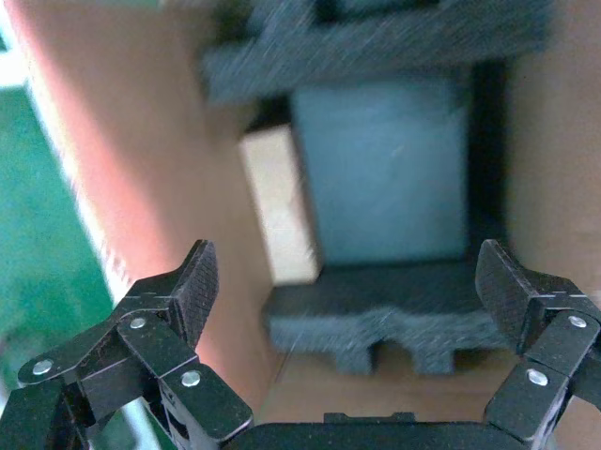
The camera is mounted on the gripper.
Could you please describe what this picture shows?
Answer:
A black two-fingered gripper is reaching over an open cardboard box that holds a dark bluish-grey block-shaped item and a smaller pale item between dark grey packing pieces, with a green surface off to the left.
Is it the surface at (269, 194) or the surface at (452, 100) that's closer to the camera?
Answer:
The surface at (452, 100) is the nearer one.
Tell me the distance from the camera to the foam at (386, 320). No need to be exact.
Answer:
The foam at (386, 320) sits about 16in away.
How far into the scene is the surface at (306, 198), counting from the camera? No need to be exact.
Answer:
About 18in.
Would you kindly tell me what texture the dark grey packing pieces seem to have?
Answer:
They look rough and speckled, like foam.
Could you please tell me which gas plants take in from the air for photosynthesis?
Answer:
Carbon dioxide
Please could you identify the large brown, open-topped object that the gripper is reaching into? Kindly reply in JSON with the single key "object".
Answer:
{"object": "cardboard box"}
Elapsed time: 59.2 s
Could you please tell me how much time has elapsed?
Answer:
59.2 seconds
